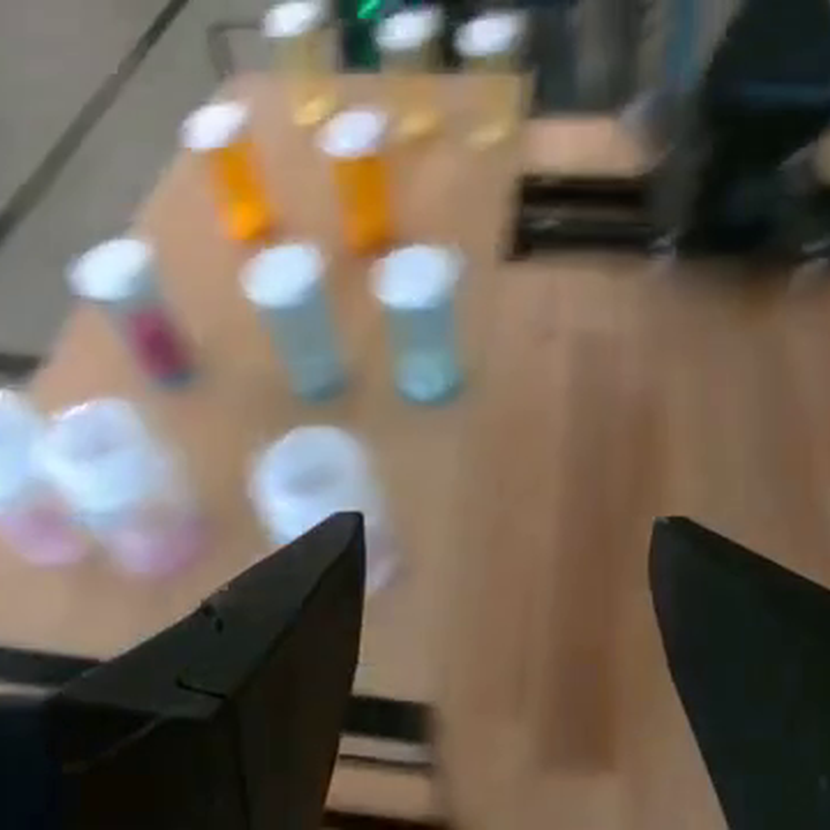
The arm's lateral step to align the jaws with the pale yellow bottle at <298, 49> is 4 inches left.
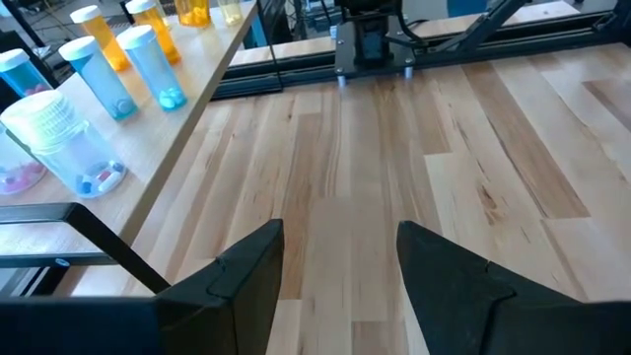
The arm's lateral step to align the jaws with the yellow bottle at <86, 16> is 9 inches left.
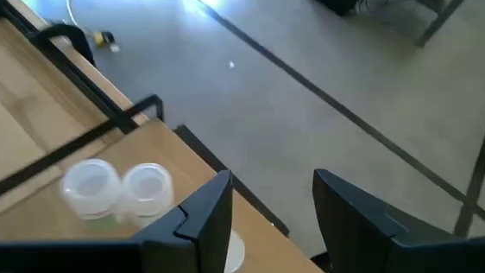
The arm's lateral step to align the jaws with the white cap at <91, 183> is 4 inches left.
